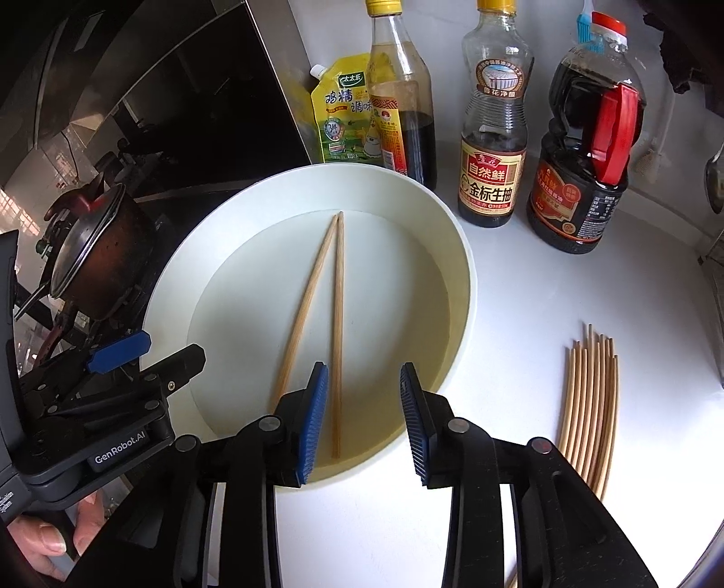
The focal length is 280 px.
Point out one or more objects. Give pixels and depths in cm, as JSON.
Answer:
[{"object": "chopsticks", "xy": [337, 317], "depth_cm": 22.7}, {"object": "plate", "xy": [453, 234], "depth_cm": 18.9}]

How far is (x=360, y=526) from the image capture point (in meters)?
0.17

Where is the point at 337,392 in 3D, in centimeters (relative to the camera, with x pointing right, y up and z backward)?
(-1.9, -6.2, -19.7)

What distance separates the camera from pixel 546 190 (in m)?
0.21

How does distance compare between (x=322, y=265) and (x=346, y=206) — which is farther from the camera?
(x=346, y=206)

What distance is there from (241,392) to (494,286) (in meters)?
0.25

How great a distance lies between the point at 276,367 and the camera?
21.9 centimetres

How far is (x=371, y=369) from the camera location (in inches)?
8.06

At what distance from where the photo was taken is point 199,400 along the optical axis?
0.711ft

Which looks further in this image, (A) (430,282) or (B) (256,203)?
(B) (256,203)

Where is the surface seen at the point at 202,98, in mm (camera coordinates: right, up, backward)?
(-239, 311, -271)

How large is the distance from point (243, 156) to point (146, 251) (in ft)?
0.69

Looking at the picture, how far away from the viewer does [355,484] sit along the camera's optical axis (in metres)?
0.18

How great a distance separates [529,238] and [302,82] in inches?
13.75

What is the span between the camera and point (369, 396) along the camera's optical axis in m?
0.20

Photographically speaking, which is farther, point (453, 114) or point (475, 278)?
point (453, 114)

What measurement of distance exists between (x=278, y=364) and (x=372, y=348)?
7.9cm

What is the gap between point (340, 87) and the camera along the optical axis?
286 millimetres
